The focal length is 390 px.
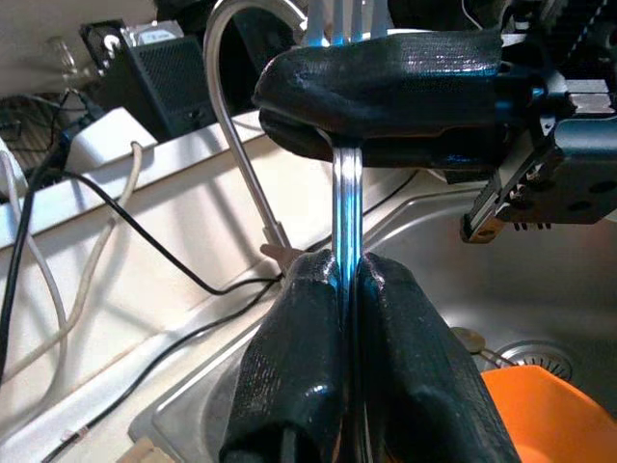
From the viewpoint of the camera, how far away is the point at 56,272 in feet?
1.291

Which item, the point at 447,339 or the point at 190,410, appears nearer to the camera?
the point at 447,339

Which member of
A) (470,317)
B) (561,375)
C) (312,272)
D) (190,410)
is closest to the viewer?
(312,272)

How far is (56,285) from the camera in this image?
392 mm

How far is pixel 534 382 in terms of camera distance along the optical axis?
0.402m

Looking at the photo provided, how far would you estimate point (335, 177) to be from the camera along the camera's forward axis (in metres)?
0.112

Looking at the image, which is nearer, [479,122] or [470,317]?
[479,122]

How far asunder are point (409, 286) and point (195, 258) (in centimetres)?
46.1

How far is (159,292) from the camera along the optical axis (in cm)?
47.1

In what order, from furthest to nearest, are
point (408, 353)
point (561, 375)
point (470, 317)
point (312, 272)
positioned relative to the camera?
point (470, 317), point (561, 375), point (312, 272), point (408, 353)

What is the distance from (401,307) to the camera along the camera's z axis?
0.069m

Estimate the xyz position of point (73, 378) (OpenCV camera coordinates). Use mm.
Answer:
(-254, 149, 411)

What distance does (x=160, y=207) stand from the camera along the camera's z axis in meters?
0.474

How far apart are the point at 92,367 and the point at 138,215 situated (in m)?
0.175

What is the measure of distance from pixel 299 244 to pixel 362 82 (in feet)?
1.667

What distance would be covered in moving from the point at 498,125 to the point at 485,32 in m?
0.024

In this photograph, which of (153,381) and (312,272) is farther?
(153,381)

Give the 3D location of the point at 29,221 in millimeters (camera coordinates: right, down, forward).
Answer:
(-254, -15, 345)

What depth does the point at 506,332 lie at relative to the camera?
549 mm

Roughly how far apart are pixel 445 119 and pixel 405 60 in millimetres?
19

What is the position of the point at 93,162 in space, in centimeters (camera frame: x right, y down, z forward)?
(-22.2, -7.7, 39.3)

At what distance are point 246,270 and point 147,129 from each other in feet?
0.791

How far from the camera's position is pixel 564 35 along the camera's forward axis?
0.094 meters
